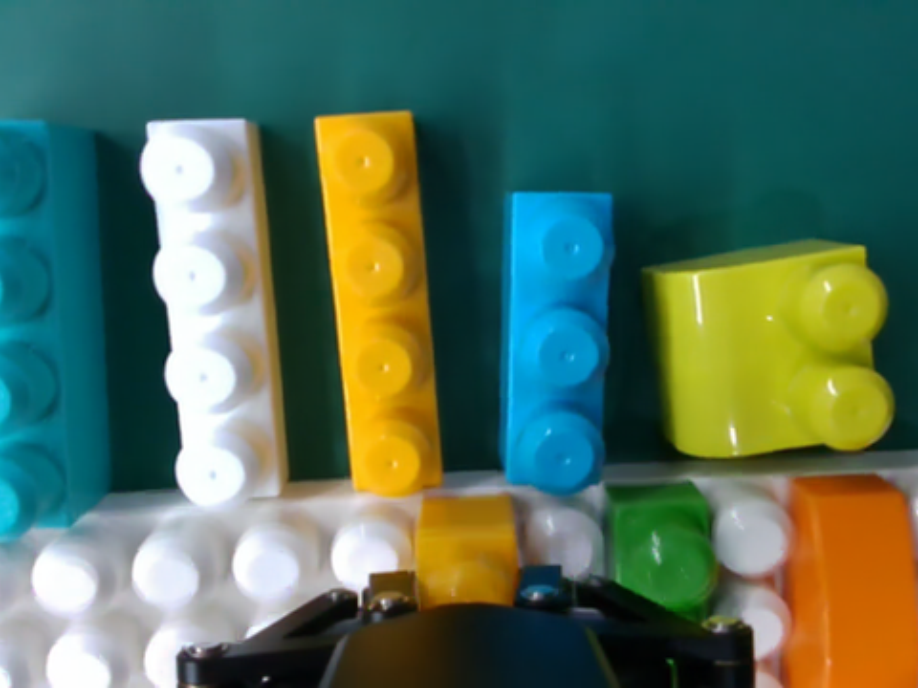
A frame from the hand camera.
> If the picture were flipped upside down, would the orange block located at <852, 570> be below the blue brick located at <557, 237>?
No.
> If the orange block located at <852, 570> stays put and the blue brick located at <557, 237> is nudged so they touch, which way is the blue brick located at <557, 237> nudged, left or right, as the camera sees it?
Right.
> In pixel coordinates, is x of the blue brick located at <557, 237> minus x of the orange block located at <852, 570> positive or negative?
Negative.
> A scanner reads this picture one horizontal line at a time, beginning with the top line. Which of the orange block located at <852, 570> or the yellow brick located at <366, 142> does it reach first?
The yellow brick.
